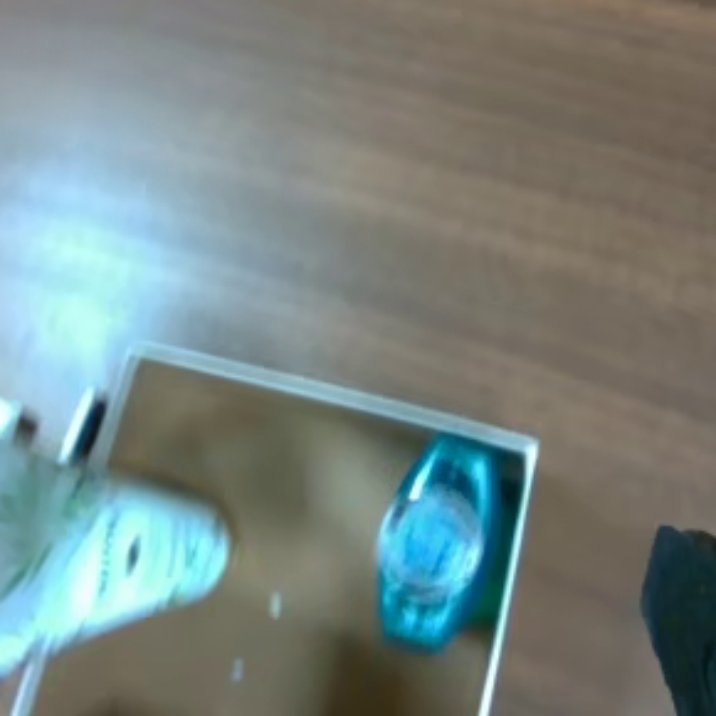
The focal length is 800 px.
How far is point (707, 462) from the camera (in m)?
0.392
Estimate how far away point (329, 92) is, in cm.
50.3
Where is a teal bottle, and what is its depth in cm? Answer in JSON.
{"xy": [438, 556], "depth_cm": 24.4}
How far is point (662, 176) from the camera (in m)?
0.439
